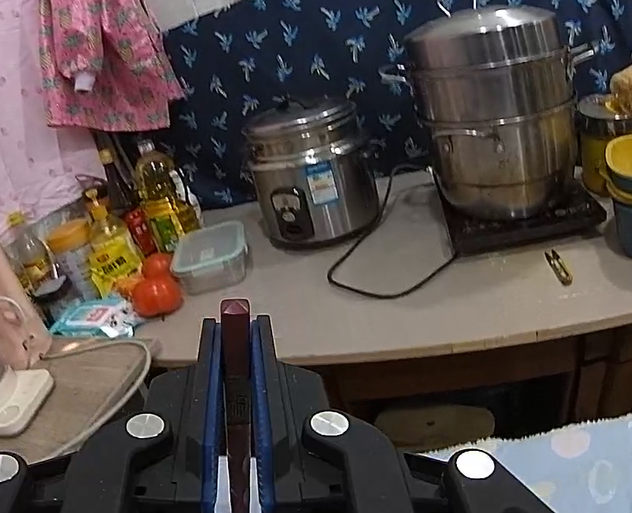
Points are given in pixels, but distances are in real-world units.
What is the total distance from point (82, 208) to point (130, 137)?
9.53 inches

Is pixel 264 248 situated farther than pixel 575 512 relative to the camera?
Yes

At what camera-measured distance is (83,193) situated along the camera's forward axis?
1.06m

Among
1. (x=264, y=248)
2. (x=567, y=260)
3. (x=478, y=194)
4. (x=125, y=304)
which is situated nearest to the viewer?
(x=567, y=260)

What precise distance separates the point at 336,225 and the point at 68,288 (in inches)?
22.22

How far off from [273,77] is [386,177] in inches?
14.69

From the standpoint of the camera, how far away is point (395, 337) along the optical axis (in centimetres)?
63.5

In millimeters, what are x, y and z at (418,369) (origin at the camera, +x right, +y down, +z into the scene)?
(172, 185, 746)

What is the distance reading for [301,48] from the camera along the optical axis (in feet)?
3.31

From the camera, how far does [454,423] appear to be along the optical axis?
101.7 cm

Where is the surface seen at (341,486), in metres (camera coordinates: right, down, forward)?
(0.005, 0.037, 0.070)

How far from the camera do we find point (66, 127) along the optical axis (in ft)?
3.30

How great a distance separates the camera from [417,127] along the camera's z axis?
3.590 ft

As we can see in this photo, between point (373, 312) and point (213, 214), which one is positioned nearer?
point (373, 312)

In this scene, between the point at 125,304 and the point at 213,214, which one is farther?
the point at 213,214

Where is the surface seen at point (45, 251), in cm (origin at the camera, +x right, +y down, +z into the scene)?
(-58.4, -0.2, 90.1)

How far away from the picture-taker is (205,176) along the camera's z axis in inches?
49.90

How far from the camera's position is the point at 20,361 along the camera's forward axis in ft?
2.21

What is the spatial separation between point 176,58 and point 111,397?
85.6 cm

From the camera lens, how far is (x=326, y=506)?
0.07 meters

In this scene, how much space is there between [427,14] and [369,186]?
0.41 m

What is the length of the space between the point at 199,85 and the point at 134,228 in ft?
1.34

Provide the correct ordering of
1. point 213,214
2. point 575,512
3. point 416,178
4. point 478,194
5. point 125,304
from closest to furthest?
point 575,512, point 478,194, point 125,304, point 416,178, point 213,214
